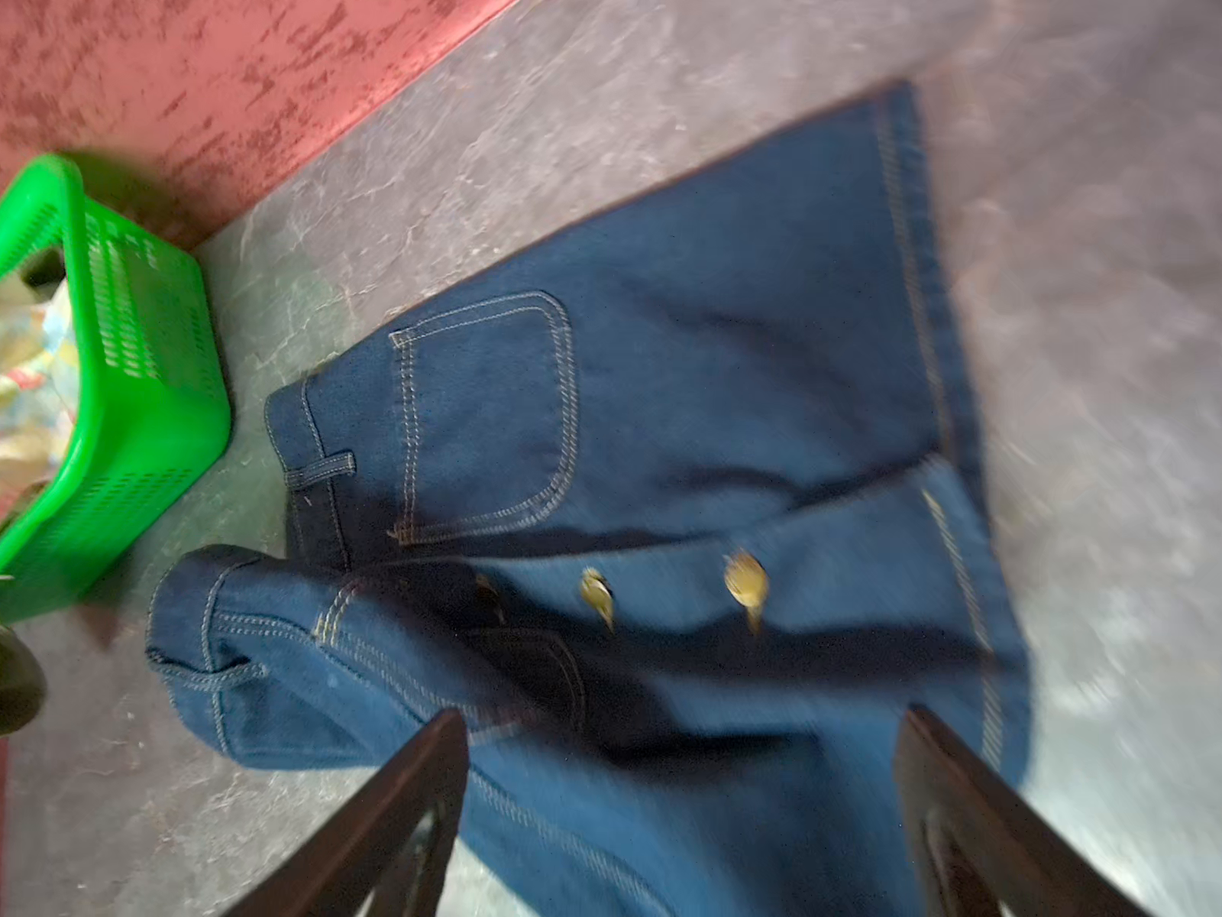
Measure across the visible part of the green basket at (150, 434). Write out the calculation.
Real size ≈ 31.0 cm
Edge pixels: (72, 163), (107, 568)
Size in pixels = √((107 - 72)² + (568 - 163)²) = 407 px
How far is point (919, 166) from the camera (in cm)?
22.6
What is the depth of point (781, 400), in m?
0.23
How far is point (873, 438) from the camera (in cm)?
20.9
